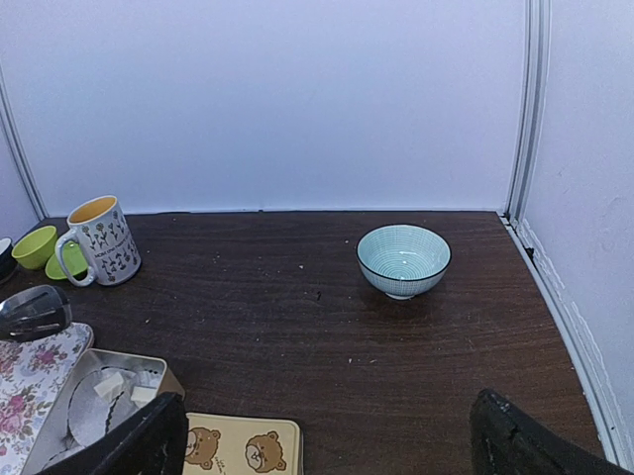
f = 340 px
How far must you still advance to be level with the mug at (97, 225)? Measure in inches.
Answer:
around 12.2 inches
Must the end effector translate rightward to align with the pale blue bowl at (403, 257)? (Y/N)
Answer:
Y
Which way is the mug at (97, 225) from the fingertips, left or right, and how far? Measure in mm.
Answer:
317 millimetres left
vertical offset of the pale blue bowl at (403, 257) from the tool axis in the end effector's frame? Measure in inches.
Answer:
4.3 inches down
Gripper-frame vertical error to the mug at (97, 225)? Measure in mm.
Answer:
60 millimetres down
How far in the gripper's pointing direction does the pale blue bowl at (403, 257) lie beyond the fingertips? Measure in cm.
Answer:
around 31.3 centimetres
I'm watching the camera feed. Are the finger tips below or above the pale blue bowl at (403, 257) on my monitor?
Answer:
below
